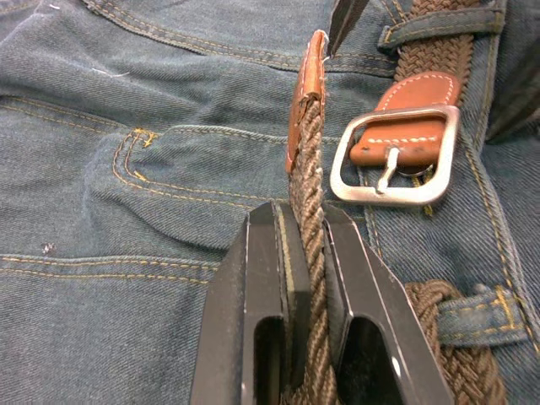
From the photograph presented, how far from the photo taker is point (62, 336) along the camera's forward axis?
4.19 inches

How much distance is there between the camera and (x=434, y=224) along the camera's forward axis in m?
0.099

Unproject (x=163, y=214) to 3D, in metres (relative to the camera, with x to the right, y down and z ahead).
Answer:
(-0.038, 0.004, 0.119)

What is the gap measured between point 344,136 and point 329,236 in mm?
64

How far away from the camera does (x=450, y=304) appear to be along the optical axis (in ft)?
0.274

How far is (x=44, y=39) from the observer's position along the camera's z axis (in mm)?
151

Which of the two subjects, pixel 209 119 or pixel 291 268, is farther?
pixel 209 119

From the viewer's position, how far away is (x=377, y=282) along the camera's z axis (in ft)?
0.204

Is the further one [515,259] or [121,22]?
[121,22]

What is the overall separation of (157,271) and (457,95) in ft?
0.397

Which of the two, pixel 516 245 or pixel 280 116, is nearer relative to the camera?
pixel 516 245

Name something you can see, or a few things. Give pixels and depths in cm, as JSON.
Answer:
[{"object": "braided belt", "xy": [308, 161], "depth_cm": 7.7}, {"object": "silver buckle", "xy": [396, 164], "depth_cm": 10.9}]

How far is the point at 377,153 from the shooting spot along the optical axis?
0.112 m

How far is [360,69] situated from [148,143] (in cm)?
10.0

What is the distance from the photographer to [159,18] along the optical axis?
0.180 m

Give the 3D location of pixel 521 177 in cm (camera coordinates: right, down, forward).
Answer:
(8.7, -0.8, 11.2)

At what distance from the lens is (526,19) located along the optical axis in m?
0.120

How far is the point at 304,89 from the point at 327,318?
55 mm
